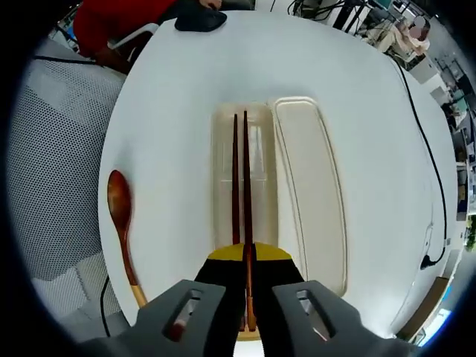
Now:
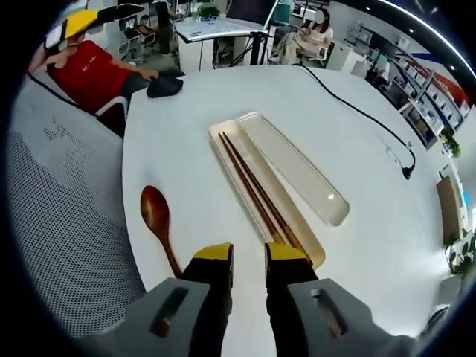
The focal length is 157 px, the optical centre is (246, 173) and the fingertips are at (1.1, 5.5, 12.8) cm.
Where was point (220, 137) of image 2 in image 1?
[234, 122]
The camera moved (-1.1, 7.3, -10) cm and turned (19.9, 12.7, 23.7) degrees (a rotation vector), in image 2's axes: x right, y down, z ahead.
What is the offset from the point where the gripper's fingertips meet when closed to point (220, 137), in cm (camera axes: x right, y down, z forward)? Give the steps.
Match in image 1: (234, 122)
Lens distortion: small
Without the rotation = (234, 122) rotated by (-19.9, -12.7, -23.7) degrees = (191, 192)
Disparity in y = 192 - 137 = 55 px
Pixels from centre = 192 - 173 = 19 px
Depth = (focal length * move down - pixels from centre * move ahead) / disparity = (157 * 7.3 - 19 * (-10)) / 55 = (1146.1 - (-190)) / 55 = 1336.1 / 55 = 24.3 cm
Right of the camera = (x - centre x) * depth / focal length = (220 - 246) * 24.3 / 157 = -4.0 cm
Down from the camera = (y - centre y) * depth / focal length = (137 - 173) * 24.3 / 157 = -5.6 cm
From the fingertips = (right, down, depth) - fingertips = (-4.0, -5.6, 24.3) - (1.1, 5.5, 12.8) = (-5.1, -11.1, 11.5) cm
Between the fingers? no
